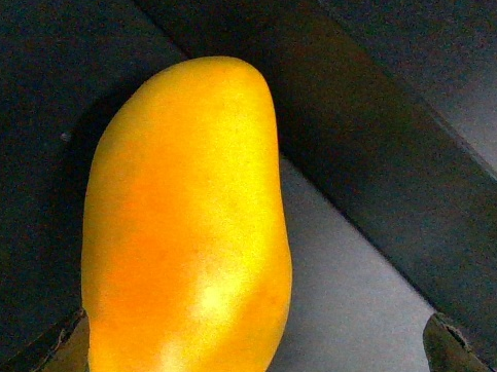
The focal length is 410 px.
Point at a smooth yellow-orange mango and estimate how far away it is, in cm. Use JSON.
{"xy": [186, 250], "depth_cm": 10.3}
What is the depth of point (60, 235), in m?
0.163
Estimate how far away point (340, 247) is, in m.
0.161
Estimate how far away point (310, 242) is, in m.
0.161
